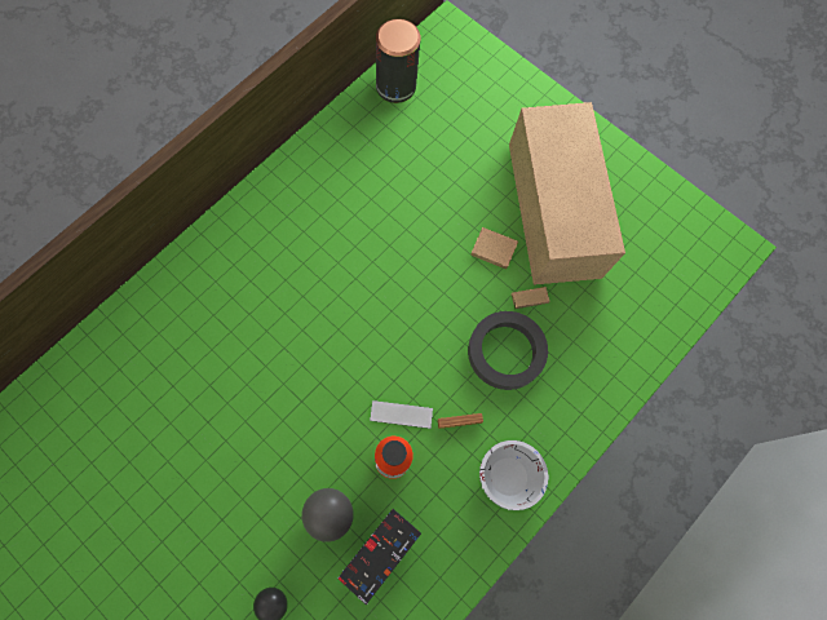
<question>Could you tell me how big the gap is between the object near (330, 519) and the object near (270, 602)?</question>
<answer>Approx. 75 mm</answer>
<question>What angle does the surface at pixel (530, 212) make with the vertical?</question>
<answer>Approx. 0 deg</answer>
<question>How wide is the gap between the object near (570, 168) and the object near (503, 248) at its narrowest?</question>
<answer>Approx. 14 mm</answer>
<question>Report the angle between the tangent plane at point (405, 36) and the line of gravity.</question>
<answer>Approx. 90 deg</answer>
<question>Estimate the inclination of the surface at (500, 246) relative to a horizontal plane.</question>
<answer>Approx. 0 deg</answer>
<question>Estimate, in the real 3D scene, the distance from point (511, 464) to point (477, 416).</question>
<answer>Approx. 77 mm</answer>
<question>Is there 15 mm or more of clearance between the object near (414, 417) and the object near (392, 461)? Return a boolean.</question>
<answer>True</answer>
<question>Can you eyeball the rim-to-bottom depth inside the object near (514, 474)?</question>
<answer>Approx. 37 mm</answer>
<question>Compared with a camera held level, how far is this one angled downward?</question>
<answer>Approx. 72 deg</answer>
